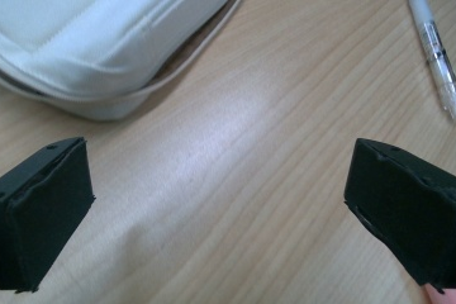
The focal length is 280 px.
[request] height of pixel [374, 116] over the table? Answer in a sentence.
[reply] Its height is 0.0 inches.
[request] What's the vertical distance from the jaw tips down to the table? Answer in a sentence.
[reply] The drop is 1.9 inches.
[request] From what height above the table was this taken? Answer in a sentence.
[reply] The camera is at 5.8 inches.
